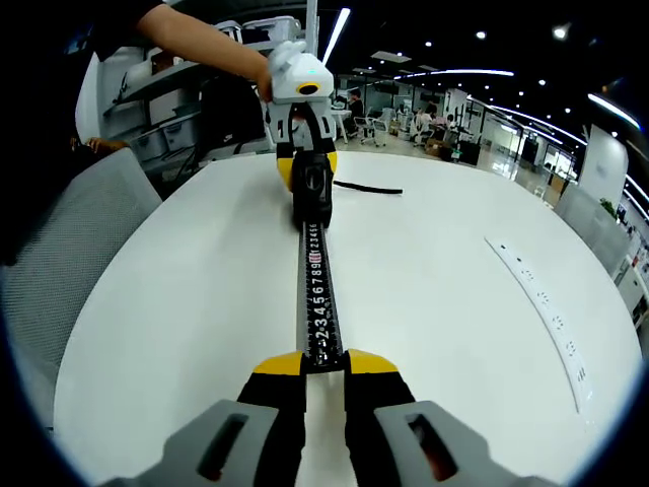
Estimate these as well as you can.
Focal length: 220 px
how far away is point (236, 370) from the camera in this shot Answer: 12.7 centimeters
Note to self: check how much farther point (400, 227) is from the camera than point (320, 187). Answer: 4.2 centimeters
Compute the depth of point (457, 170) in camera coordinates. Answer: 55.1 centimeters
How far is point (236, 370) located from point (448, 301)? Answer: 19.2 centimeters
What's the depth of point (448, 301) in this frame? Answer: 17.9 centimeters
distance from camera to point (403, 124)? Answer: 464.5 centimeters
